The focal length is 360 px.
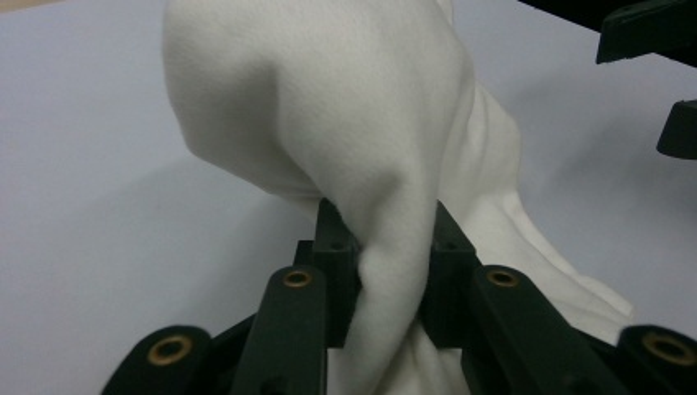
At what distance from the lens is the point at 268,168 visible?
0.303ft

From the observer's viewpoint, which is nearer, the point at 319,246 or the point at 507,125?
the point at 319,246

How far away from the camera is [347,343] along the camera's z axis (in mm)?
81

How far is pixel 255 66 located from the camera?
0.229 feet

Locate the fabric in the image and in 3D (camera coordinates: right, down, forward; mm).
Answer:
(395,206), at (10, 2, 75)

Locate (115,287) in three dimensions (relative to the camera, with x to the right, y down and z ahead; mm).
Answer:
(-94, 37, 144)

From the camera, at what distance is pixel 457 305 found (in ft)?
0.263

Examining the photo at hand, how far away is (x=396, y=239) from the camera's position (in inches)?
2.96

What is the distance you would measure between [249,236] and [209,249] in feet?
0.059

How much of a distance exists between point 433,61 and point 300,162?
40 mm

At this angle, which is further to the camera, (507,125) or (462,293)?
(507,125)

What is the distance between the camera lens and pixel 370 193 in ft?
0.248

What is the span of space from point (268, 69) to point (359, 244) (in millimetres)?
43

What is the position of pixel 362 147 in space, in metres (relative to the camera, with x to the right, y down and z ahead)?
(0.003, -0.010, 0.072)

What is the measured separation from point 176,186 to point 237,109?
0.120 m

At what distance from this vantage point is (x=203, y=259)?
15.6cm

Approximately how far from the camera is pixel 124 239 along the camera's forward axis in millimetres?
158

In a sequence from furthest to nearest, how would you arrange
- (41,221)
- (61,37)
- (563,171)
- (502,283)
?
(61,37) > (563,171) > (41,221) > (502,283)
